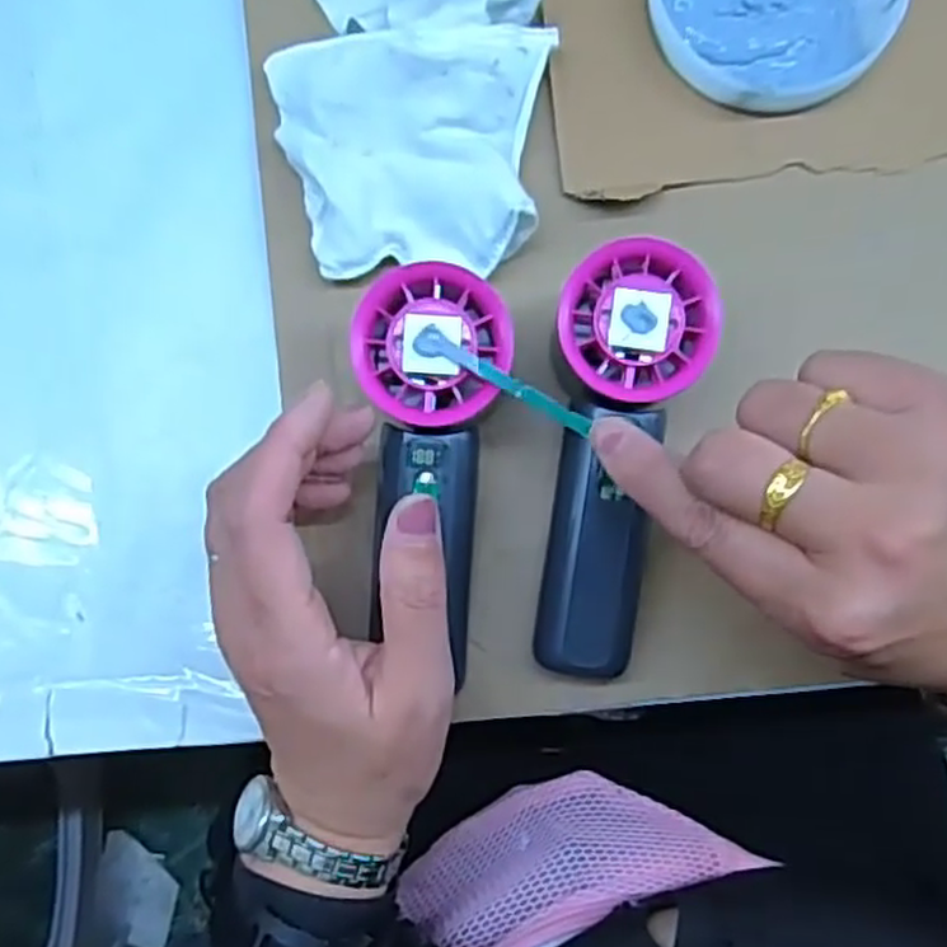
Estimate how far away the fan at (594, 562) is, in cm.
34.2
